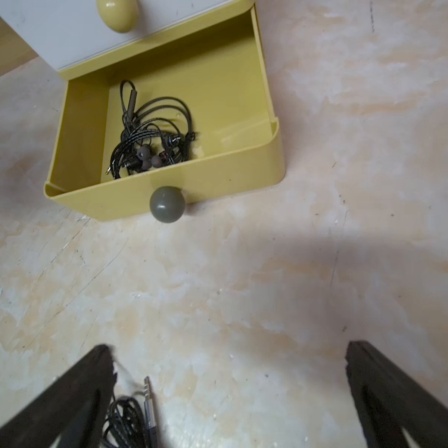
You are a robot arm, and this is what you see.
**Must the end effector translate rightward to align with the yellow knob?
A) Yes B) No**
B)

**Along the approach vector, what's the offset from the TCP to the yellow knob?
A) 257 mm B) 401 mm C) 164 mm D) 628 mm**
C)

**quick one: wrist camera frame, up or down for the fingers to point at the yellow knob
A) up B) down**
A)

